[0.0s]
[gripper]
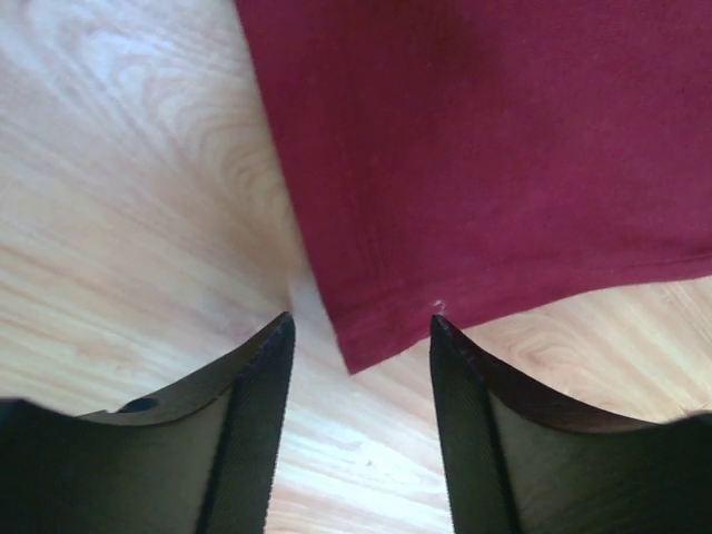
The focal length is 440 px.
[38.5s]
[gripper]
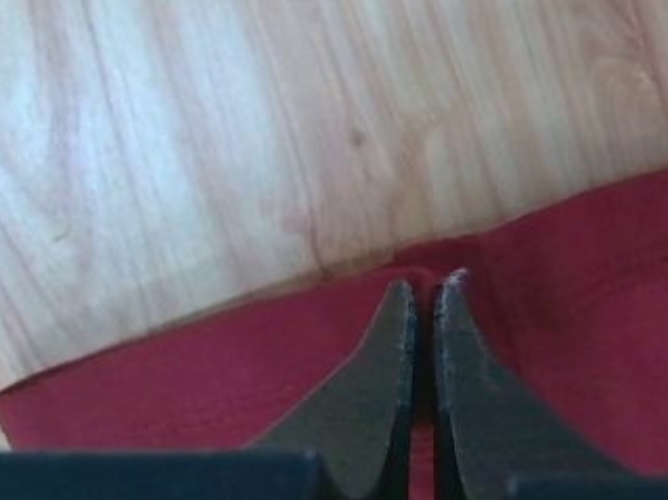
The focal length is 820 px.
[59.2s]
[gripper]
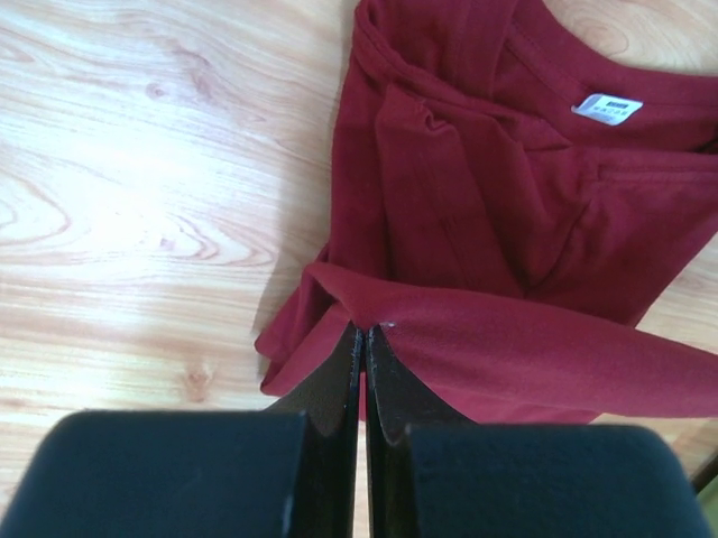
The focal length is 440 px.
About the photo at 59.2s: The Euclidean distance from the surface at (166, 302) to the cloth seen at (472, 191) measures 18.7cm.
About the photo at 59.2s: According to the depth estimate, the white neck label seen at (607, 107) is 23.5cm from the camera.
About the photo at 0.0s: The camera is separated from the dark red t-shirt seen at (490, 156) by 13.4cm.
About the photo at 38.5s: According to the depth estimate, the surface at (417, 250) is 18.9cm from the camera.
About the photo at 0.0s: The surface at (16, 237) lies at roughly 11.8cm from the camera.
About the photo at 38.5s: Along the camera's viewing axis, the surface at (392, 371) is 10.4cm out.
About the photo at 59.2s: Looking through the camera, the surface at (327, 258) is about 24.3cm away.
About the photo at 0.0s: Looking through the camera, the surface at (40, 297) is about 12.9cm away.
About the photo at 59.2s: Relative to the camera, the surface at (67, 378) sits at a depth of 25.5cm.
